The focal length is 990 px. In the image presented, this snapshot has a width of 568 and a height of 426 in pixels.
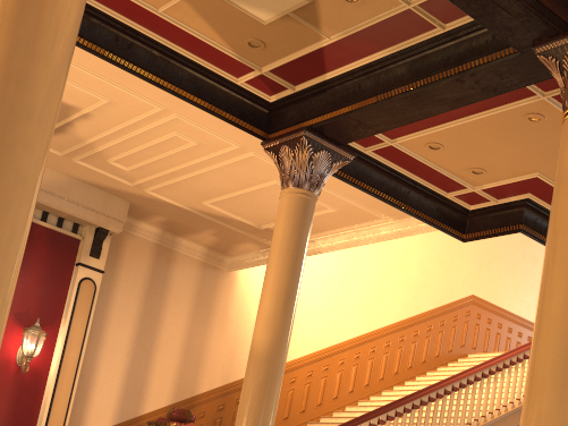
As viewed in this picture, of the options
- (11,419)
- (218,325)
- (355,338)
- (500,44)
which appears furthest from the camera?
(355,338)

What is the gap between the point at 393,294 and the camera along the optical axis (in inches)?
679

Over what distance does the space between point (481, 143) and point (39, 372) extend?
642cm

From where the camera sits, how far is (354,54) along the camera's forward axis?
8.58 meters

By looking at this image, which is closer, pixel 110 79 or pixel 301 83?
pixel 301 83

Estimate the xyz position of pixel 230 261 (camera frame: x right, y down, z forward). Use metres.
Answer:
(-0.80, 0.74, 15.09)

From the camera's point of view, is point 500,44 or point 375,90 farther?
point 375,90

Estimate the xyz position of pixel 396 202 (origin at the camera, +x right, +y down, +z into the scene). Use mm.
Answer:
(1207, -101, 10768)

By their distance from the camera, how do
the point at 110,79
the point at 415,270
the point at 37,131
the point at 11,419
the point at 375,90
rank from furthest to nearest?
1. the point at 415,270
2. the point at 11,419
3. the point at 110,79
4. the point at 375,90
5. the point at 37,131

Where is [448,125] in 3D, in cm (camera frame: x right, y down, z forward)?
(152, -80, 942)

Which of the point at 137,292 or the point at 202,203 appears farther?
the point at 137,292

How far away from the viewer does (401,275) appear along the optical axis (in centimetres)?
1745

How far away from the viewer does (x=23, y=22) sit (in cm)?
430

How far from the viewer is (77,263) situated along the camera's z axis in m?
13.2

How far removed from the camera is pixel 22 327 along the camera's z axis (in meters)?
12.6

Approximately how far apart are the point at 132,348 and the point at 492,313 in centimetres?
795

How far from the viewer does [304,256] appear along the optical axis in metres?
9.27

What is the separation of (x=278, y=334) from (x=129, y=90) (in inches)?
121

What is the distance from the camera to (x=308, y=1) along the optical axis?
792cm

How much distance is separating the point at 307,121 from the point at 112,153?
3.43 m

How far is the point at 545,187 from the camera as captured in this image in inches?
409

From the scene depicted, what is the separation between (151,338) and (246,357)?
173 cm

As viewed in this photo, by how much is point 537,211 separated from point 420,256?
23.0 ft
